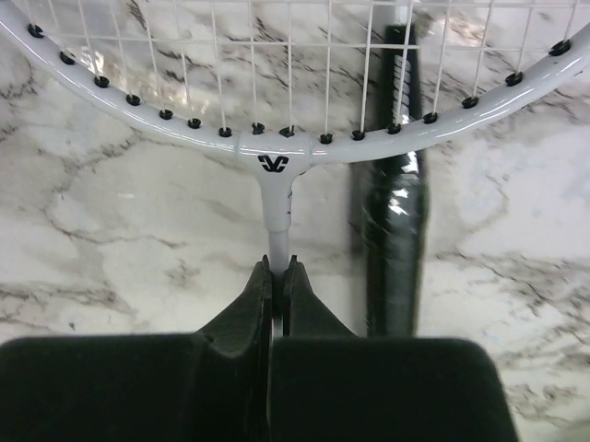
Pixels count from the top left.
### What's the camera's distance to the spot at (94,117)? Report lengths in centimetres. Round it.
13cm

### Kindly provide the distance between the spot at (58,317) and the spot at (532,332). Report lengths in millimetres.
260mm

